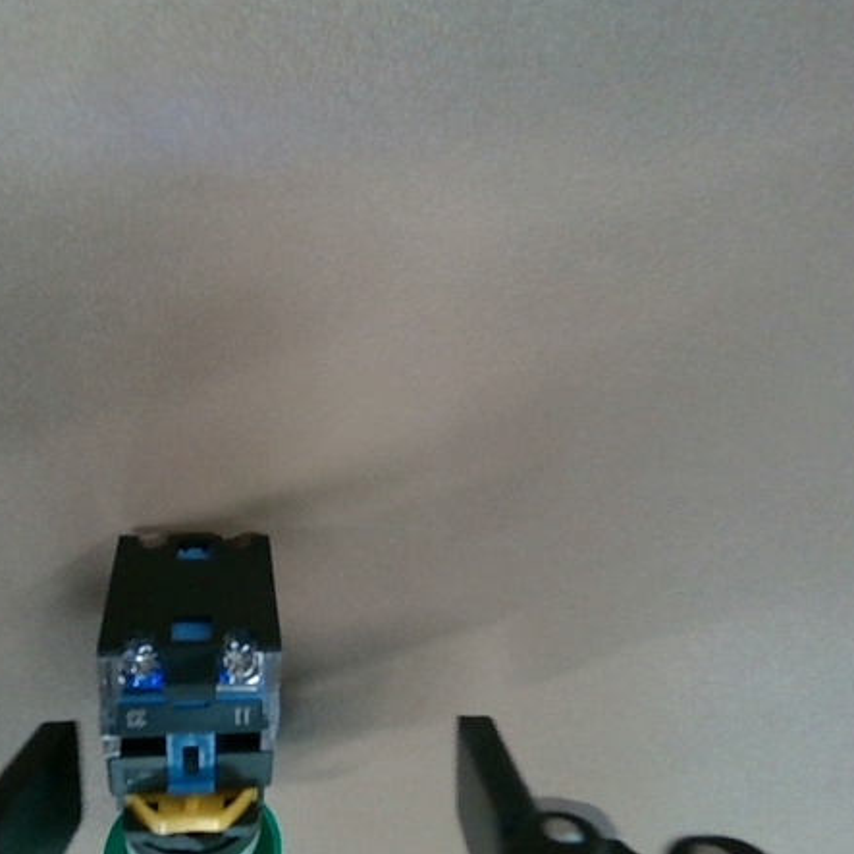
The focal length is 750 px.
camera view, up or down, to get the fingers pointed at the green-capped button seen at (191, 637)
Seen from the hand camera, aiming at the green-capped button seen at (191, 637) calls for a shift up.
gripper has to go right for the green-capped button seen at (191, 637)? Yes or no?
No.
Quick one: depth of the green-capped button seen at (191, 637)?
The depth of the green-capped button seen at (191, 637) is 0.121 meters.
